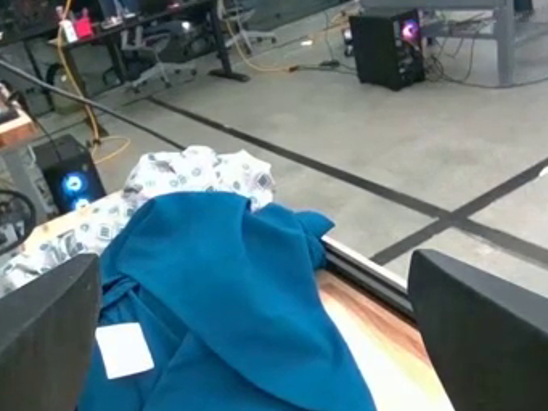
<question>So how much further back is the point at x=519, y=29 than the point at x=376, y=198, then in feet? Round it.</question>
<answer>Approx. 3ft.</answer>
<question>Camera distance of the point at x=302, y=169 in feet? Round it.</question>
<answer>Approx. 9ft.</answer>
<question>For this image, determine the depth of the point at x=450, y=87. Measure in feet. Round it.</question>
<answer>Approx. 11ft.</answer>
<question>Could you work out the distance between the point at x=519, y=29 and the point at x=376, y=198 in feet? Round it.</question>
<answer>Approx. 6ft.</answer>
<question>Depth estimate for the point at x=134, y=190, please. Measure in feet. Round it.</question>
<answer>Approx. 2ft.</answer>
<question>How far back from the lens is the point at x=339, y=215 in feet? Round it.</question>
<answer>Approx. 8ft.</answer>
